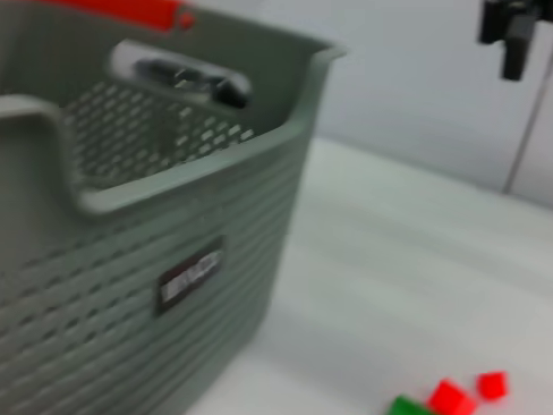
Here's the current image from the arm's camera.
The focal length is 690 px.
Q: What depth does the camera see pixel (x=22, y=86) at?
A: 49.9 cm
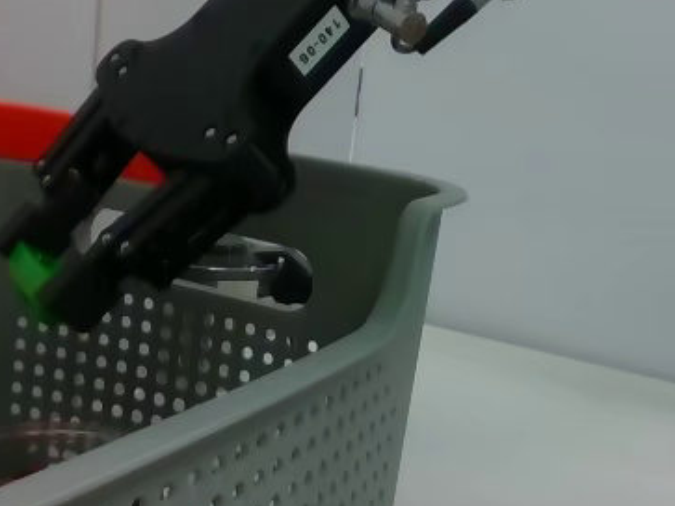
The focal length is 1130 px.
Q: What depth does the camera see pixel (x=36, y=348) at?
A: 50.3 cm
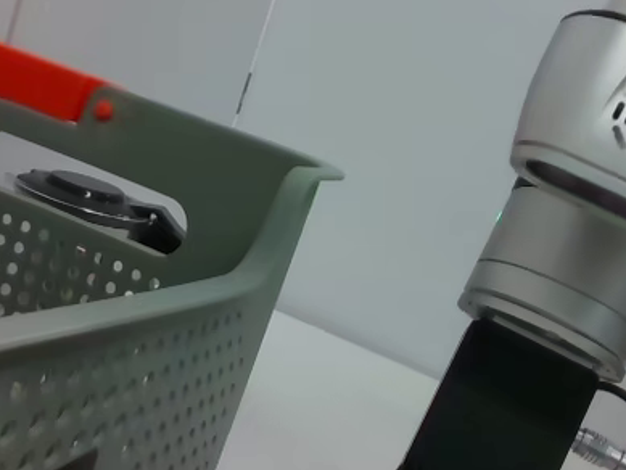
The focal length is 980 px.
Q: What depth does the camera see pixel (x=105, y=354) at?
A: 24.0 cm
